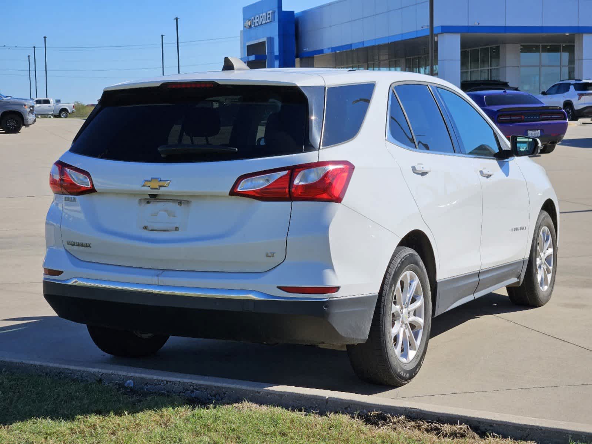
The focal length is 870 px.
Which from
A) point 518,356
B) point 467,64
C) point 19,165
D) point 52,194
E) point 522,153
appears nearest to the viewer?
point 518,356

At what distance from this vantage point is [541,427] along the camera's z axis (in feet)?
13.2

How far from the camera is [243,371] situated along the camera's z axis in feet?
18.3

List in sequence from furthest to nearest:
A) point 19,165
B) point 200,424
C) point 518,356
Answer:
point 19,165 → point 518,356 → point 200,424

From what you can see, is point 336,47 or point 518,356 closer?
point 518,356

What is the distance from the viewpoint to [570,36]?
55.0 meters

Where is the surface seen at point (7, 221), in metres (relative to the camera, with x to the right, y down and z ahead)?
(-4.52, -0.01, 13.62)

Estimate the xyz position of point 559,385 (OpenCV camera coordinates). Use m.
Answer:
(1.55, 0.96, 5.11)

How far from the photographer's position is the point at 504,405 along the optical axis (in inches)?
188

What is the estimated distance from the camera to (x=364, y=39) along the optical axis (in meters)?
61.2

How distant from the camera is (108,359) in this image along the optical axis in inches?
231

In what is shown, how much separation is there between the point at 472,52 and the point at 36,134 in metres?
35.0

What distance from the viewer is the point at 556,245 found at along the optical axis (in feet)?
25.6

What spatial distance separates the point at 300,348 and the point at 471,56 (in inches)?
2285

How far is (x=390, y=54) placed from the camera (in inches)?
2625

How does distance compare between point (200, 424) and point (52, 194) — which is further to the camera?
point (52, 194)

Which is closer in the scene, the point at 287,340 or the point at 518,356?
the point at 287,340

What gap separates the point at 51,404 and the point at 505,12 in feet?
166

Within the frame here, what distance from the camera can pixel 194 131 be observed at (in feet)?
15.4

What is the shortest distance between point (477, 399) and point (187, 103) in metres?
2.32

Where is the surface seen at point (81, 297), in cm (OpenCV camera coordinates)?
(-120, 42, 488)

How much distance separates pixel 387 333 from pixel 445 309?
0.98 m

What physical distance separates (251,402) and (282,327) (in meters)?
0.46
